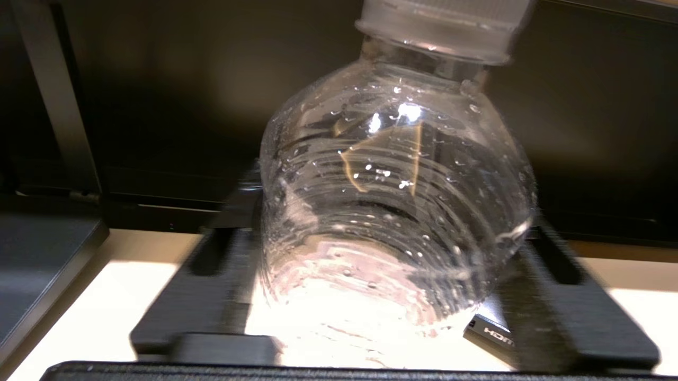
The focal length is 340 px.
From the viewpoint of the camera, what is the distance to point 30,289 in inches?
6.62

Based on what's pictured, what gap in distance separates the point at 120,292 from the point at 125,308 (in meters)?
0.01

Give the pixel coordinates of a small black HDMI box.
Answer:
(490, 334)

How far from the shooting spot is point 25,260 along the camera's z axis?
0.18 meters

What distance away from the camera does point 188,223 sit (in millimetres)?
251

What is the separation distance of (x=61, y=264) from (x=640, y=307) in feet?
1.26

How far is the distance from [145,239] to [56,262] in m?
0.05

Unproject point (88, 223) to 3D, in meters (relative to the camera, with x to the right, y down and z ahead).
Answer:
(-0.158, 0.019, 0.212)

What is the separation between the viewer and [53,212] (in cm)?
21.4

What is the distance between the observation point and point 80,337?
16.7 cm

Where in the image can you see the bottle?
(397, 211)

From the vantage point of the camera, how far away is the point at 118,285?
196 mm

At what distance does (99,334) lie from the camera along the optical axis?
16.9cm

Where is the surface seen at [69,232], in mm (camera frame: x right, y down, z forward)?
(-163, 23, 203)

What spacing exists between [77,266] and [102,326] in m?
0.04

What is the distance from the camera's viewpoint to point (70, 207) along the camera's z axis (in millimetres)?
221
